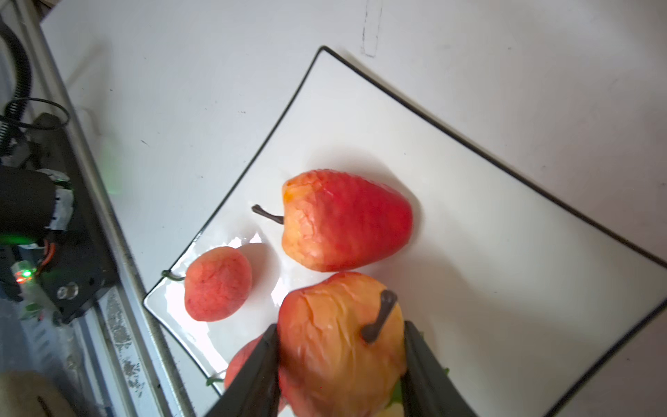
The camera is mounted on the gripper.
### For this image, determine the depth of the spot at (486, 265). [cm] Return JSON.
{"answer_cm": 13.3}

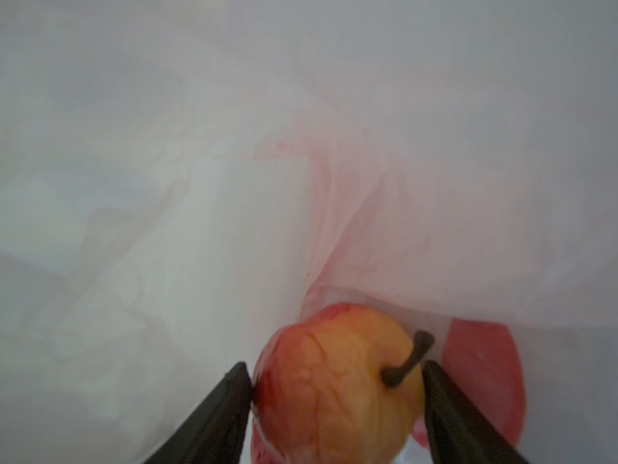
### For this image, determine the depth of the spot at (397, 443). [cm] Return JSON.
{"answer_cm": 7.7}

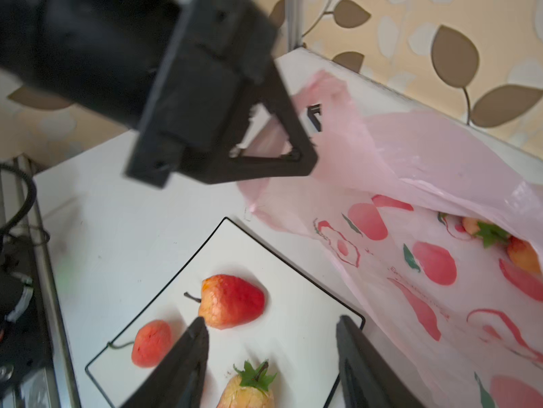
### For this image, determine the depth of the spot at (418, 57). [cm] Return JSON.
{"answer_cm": 47.6}

